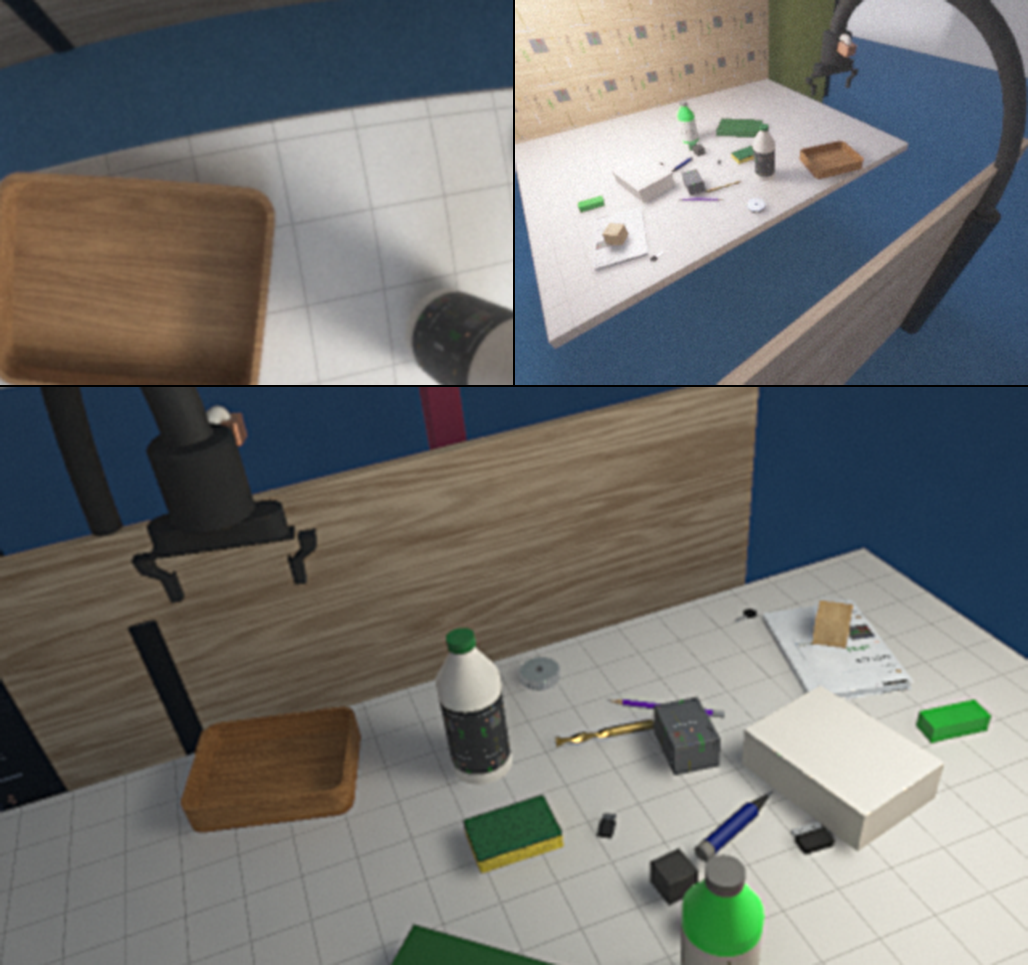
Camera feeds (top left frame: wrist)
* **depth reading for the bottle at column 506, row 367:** 10.0 inches
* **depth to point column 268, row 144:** 15.0 inches
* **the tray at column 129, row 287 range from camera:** 14.4 inches
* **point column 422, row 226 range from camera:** 15.3 inches
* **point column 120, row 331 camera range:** 14.3 inches
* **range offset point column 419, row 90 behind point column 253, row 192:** 28.8 inches
